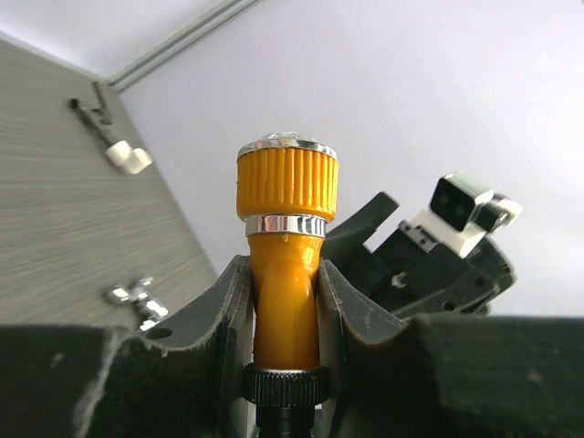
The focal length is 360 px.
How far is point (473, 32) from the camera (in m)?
0.713
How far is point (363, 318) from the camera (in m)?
0.084
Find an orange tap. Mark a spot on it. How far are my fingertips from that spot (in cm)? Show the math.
Where the fingertips would meet: at (284, 265), depth: about 14.9 cm
Orange tap: at (286, 171), depth: about 12.0 cm
Forward = object depth - fingertip depth = 12.0 - 14.9 = -2.9 cm
Right of the fingertips: about 0.1 cm
Down from the fingertips: about -3.5 cm
Total distance = sqrt(forward^2 + right^2 + down^2) = sqrt((-2.9)^2 + 0.1^2 + (-3.5)^2) = 4.5 cm
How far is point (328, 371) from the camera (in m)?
0.097
